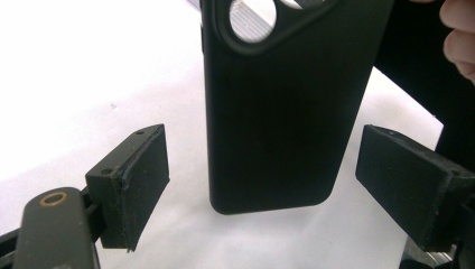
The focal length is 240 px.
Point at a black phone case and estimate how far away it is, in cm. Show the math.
Position in the image: (287, 81)
Edge pixels: (206, 107), (359, 107)
Size in pixels = 359 − 206 = 153 px
True size ≈ 7.4 cm
Distance from the camera = focal length × true size / size in pixels = 240 × 7.4 / 153 = 11.6 cm
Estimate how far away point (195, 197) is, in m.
0.17
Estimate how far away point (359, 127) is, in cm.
29.9
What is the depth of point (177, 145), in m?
0.19
